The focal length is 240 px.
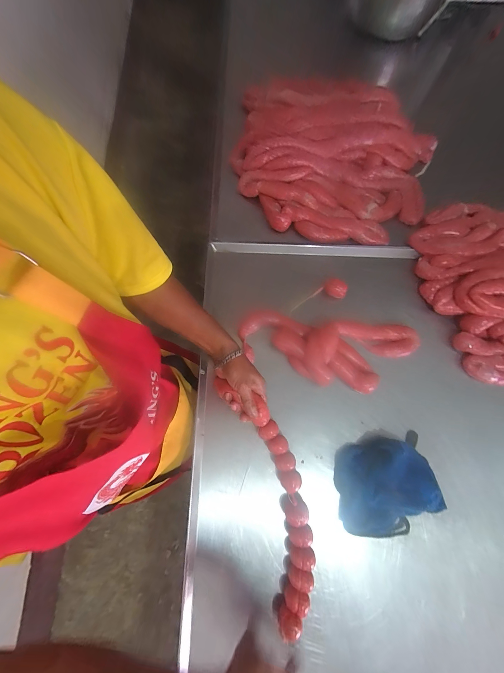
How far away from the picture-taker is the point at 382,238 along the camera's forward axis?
0.557 meters

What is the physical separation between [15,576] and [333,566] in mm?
1215

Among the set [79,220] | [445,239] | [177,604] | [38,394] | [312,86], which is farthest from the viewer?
[177,604]

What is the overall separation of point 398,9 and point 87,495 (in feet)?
3.999

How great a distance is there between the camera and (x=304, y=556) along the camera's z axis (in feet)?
1.255

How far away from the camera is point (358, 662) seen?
374 mm

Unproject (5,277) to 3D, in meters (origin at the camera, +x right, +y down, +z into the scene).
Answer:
(-0.158, -0.038, 0.152)

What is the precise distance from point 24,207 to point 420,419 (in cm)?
63.8

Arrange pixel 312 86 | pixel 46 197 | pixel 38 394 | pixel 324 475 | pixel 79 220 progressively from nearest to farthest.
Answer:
pixel 38 394
pixel 46 197
pixel 79 220
pixel 324 475
pixel 312 86

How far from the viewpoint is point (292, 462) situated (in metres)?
0.419

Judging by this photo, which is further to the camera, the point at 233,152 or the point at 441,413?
the point at 233,152

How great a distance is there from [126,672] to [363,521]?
356 millimetres

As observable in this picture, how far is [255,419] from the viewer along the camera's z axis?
1.369 ft

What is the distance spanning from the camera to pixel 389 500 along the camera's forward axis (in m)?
0.394

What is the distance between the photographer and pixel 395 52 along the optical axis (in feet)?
2.332

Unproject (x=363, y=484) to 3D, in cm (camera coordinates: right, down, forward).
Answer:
(19.6, 25.9, 41.4)

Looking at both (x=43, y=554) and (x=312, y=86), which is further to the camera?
(x=43, y=554)

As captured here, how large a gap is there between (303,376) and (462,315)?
1.249 feet

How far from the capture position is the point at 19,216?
0.172 m

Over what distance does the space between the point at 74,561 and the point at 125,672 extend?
120.6 centimetres

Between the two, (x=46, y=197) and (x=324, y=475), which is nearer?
(x=46, y=197)

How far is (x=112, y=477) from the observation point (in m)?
0.256

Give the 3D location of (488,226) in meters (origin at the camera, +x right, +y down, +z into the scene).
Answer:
(0.511, -0.237, 0.512)
